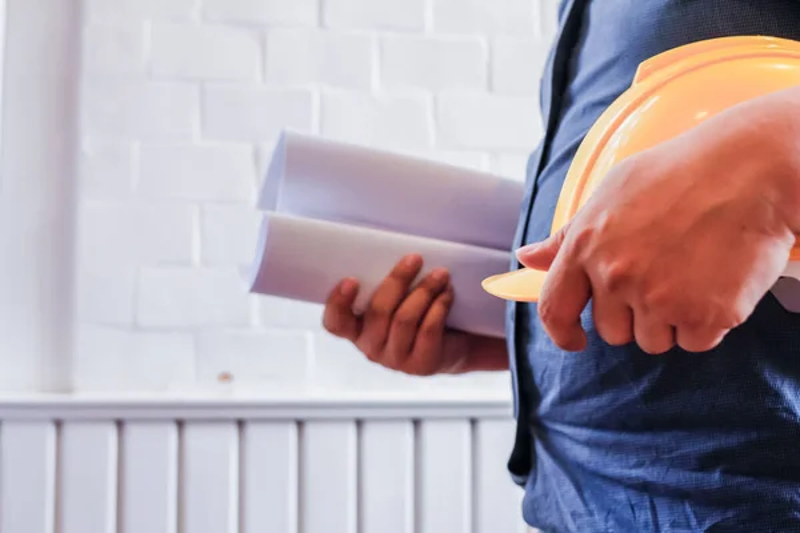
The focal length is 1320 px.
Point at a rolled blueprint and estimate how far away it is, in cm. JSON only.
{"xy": [390, 193], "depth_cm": 98.4}
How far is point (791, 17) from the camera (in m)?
0.70
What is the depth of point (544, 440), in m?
0.84
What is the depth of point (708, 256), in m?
0.53
